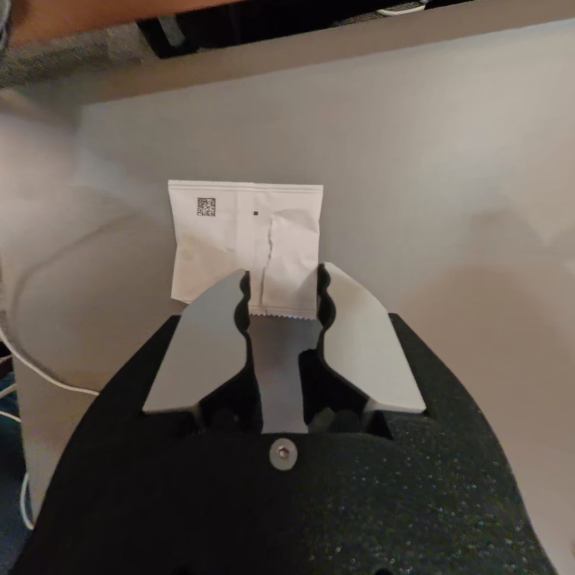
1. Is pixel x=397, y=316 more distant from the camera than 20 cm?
No
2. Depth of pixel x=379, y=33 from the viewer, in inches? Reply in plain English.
The distance from the camera to pixel x=379, y=33 is 5.2 in.
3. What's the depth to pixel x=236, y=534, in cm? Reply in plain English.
Pixel x=236, y=534 lies at roughly 4.0 cm from the camera.
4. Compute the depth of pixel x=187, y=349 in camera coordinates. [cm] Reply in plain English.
In camera coordinates, pixel x=187, y=349 has a depth of 7.8 cm.
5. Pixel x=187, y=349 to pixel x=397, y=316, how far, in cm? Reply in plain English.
The 3D distance between pixel x=187, y=349 and pixel x=397, y=316 comes to 7.6 cm.
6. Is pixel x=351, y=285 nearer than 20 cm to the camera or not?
Yes
